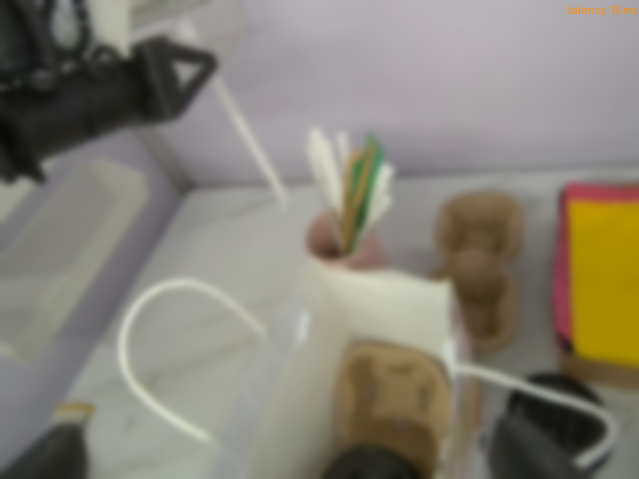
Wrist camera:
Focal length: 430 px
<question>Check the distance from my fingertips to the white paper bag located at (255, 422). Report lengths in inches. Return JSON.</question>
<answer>{"result_in": 10.0}</answer>
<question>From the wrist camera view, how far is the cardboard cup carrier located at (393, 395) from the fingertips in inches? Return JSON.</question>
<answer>{"result_in": 14.9}</answer>
